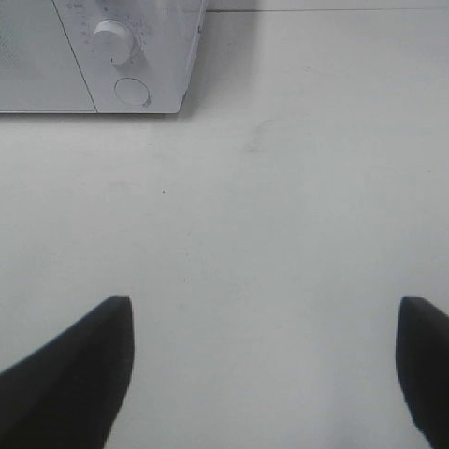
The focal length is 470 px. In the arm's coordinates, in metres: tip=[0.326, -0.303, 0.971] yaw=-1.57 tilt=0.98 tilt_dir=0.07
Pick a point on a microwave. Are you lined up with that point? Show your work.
Microwave: at (80, 56)
Spot straight below the gripper: below the image
Gap right in the image ~ -0.193 m
Gap up in the image ~ 0.348 m
Image right, in the arm's axes = (cos(yaw), sin(yaw)) = (cos(-1.57), sin(-1.57)) = (0.001, -1.000)
Image up, in the arm's axes = (-sin(yaw), cos(yaw)) = (1.000, 0.001)
Move = gap right * image right + gap up * image up = -0.193 * (0.001, -1.000) + 0.348 * (1.000, 0.001) = (0.348, 0.193) m
Goal = tip + move = (0.326, -0.303) + (0.348, 0.193) = (0.674, -0.110) m
Length of the move = sqrt(0.348**2 + 0.193**2) = 0.398 m
Lined up (within 0.02 m)? 0.398 >= 0.02, so no
